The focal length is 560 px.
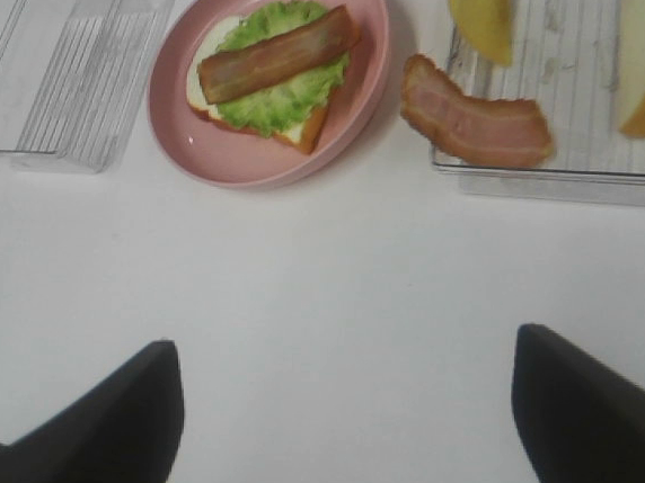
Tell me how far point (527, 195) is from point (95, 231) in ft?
1.116

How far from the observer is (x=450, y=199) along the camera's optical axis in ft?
1.184

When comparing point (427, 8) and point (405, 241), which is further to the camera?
point (427, 8)

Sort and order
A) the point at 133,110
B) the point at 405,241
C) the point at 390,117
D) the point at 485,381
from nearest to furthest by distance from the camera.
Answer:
the point at 485,381
the point at 405,241
the point at 390,117
the point at 133,110

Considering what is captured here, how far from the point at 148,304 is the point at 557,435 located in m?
0.370

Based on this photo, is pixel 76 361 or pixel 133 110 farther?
pixel 133 110

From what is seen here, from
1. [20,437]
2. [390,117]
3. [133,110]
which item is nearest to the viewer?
[390,117]

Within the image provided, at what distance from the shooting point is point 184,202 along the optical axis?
0.446 m

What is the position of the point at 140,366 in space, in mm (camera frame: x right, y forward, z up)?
(-33, 104, -22)

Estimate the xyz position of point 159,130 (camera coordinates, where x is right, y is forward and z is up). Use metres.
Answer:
(-0.128, 0.445, 0.088)

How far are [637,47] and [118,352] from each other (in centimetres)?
39.4

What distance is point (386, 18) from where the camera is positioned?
0.390m

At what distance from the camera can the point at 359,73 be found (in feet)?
1.358

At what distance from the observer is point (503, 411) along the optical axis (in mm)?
310

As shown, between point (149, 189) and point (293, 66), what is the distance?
0.158 meters

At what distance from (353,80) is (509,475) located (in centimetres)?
27.8

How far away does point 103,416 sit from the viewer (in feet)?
0.289

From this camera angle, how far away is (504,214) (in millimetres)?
344

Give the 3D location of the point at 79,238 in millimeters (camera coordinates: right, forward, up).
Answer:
(-202, 479, 3)

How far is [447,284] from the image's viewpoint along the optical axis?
0.344m

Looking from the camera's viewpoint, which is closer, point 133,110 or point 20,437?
point 20,437

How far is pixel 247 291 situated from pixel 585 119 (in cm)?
24.7

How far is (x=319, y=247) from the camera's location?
38.7 cm
